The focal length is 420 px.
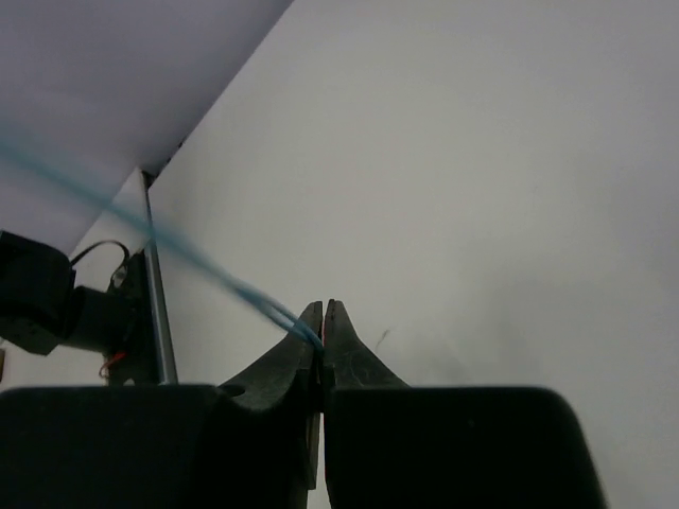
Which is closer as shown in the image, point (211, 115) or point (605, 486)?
point (605, 486)

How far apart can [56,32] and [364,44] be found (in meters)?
0.392

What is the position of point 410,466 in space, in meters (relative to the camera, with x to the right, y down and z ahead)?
(0.005, 0.015, 0.030)

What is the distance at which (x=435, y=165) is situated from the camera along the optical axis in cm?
26.6

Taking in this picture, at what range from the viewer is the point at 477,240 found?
0.228 metres

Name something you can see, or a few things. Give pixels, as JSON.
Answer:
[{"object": "cable", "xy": [192, 256]}]

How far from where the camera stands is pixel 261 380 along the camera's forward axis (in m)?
0.081

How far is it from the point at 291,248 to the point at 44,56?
0.442m

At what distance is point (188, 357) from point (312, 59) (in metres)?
0.309

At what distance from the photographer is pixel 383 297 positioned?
0.834 feet

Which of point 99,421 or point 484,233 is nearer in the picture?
point 99,421

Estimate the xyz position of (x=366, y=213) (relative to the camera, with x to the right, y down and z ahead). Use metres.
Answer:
(0.017, -0.030, 0.289)

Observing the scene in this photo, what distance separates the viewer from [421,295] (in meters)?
0.238

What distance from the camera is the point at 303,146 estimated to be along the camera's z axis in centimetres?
37.0

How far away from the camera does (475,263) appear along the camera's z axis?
0.733 ft

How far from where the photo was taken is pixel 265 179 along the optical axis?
0.391 m

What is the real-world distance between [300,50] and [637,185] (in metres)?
0.365

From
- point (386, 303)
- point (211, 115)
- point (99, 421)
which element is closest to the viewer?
point (99, 421)
